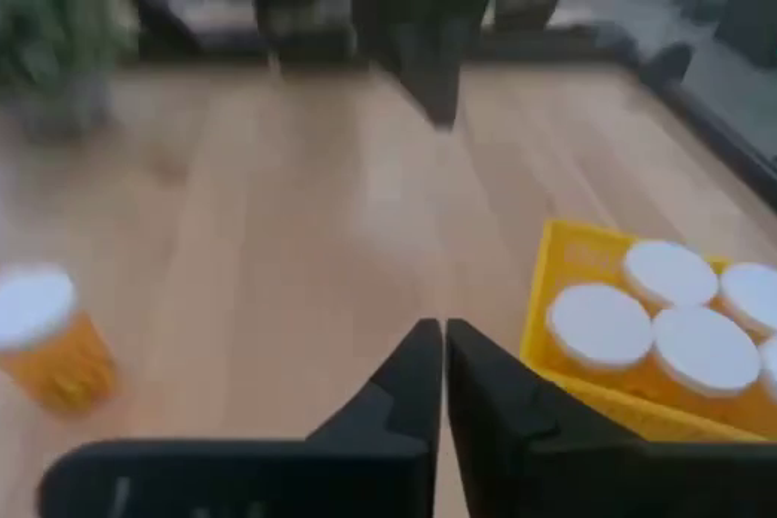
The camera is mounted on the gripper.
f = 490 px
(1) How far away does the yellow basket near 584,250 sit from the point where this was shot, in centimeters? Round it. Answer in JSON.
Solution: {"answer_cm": 29}
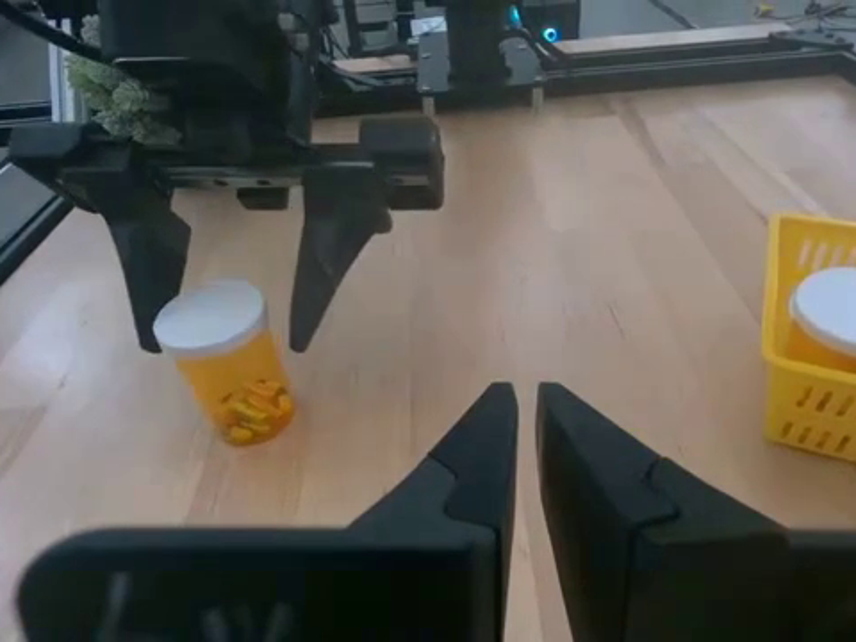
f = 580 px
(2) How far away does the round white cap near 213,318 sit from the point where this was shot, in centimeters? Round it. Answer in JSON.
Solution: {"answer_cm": 24}
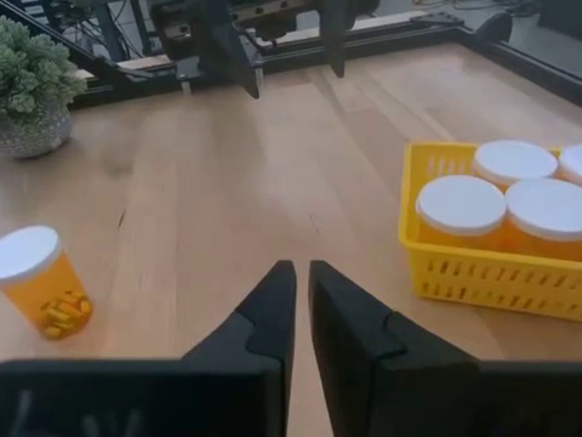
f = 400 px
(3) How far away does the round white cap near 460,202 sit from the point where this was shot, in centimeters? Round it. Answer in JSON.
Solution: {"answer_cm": 22}
